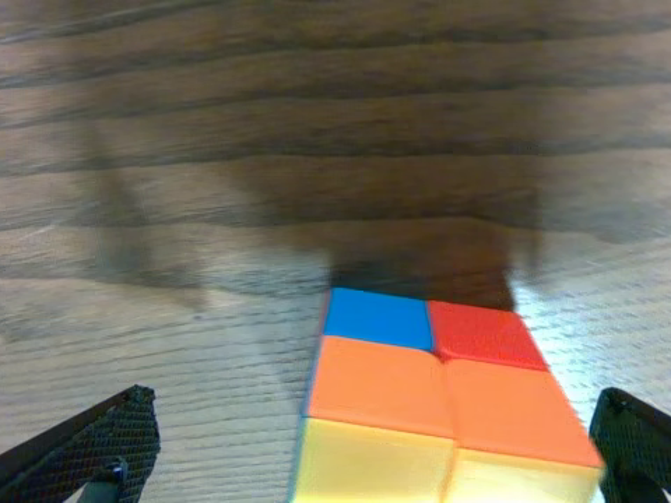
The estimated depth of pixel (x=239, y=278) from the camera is 11.9 centimeters.
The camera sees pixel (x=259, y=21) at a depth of 9.8 centimeters.
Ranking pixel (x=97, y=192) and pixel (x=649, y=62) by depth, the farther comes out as pixel (x=97, y=192).
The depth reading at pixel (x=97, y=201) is 11.5 centimeters.
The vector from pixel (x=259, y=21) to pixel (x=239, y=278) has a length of 6.1 centimeters.
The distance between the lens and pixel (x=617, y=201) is 10.4 centimeters.
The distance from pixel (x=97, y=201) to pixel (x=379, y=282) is 7.3 centimeters.
